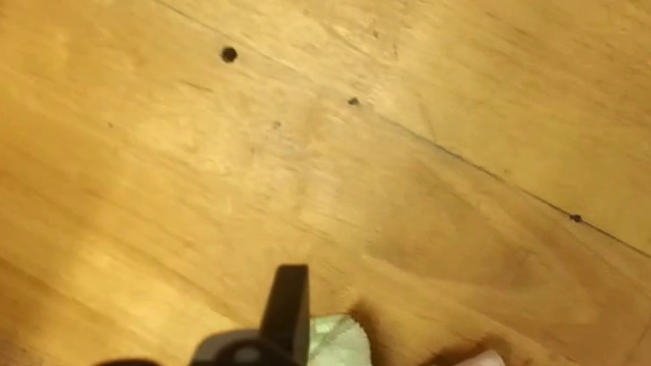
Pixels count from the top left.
Camera-to-green cloth at (341, 353) range?
=> Approx. 0.370 metres.
Can you tell how far the surface at (166, 43) is from the camera?
=> Approx. 0.391 metres.
Which one is closer to the lens, the surface at (201, 225) or the surface at (261, 360), in this image?
=> The surface at (261, 360).
What's the distance to the surface at (431, 178) from the camera position?
=> Approx. 0.377 metres.
distance camera the surface at (249, 162)
=> Approx. 0.394 metres.
The surface at (523, 357) — depth?
=> Approx. 0.384 metres.
